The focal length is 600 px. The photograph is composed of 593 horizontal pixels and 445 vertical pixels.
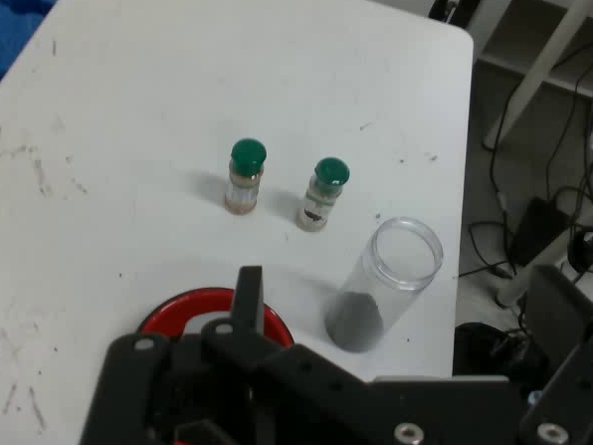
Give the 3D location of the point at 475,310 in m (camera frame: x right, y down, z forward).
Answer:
(0.390, 0.192, 1.323)

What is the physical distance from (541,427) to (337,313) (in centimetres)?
51.9

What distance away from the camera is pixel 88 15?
821mm

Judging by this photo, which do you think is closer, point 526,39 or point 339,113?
point 339,113

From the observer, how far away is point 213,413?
137 millimetres

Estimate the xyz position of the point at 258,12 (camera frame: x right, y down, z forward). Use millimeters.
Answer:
(-56, -308, 883)

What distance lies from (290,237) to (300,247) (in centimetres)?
1.8

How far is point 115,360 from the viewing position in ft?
0.408

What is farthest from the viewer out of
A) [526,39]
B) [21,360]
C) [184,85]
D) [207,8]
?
[526,39]

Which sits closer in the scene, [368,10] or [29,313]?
[29,313]

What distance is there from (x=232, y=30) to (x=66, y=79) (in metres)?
0.239

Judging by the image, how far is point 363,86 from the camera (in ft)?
2.778

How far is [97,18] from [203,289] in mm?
453

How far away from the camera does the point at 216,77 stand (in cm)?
80.5

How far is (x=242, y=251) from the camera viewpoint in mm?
680

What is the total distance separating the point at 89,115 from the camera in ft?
2.412

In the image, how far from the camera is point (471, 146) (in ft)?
5.139

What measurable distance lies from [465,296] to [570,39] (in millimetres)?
583

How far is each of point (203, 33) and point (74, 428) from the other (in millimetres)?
541

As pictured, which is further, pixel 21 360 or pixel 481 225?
pixel 481 225

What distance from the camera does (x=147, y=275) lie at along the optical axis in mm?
645

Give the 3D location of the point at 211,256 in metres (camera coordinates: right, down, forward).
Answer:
(-0.095, 0.038, 0.670)

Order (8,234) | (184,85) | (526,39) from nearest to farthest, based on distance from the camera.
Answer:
1. (8,234)
2. (184,85)
3. (526,39)
